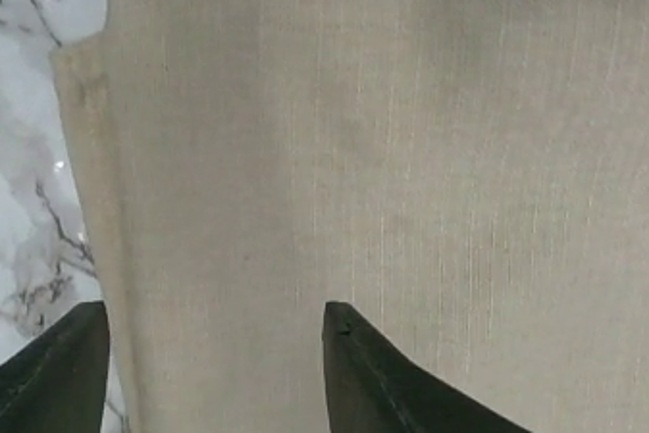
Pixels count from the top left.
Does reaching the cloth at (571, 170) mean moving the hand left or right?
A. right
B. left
A.
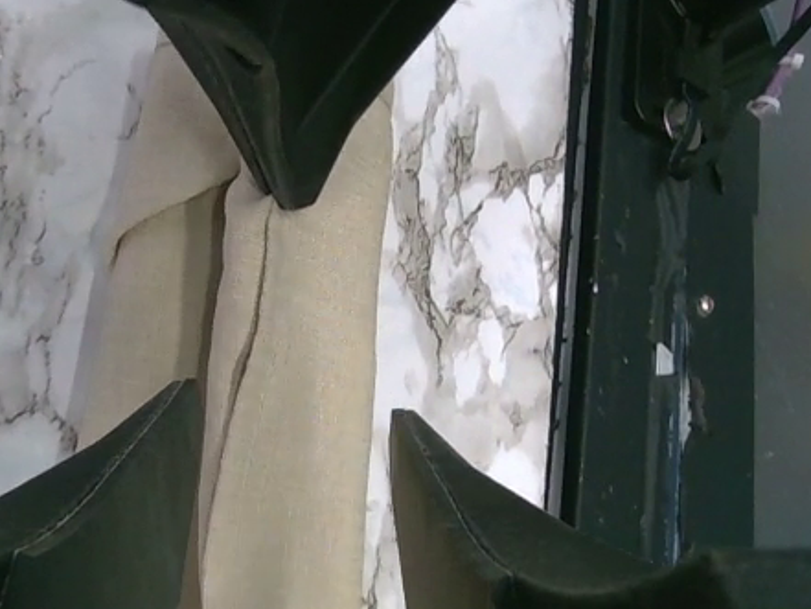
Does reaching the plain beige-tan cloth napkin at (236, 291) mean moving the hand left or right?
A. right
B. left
B.
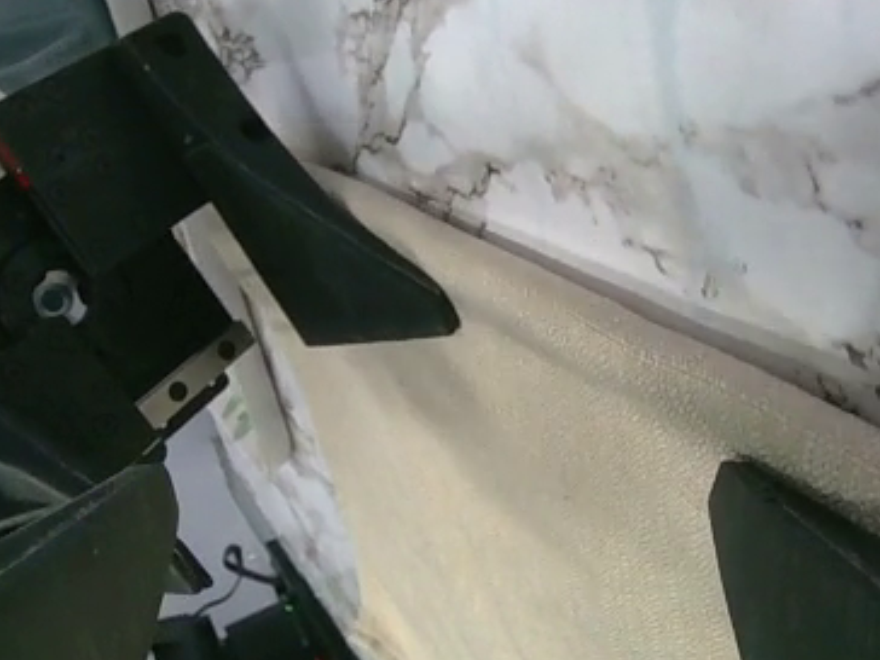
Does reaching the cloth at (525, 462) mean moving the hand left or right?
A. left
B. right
B.
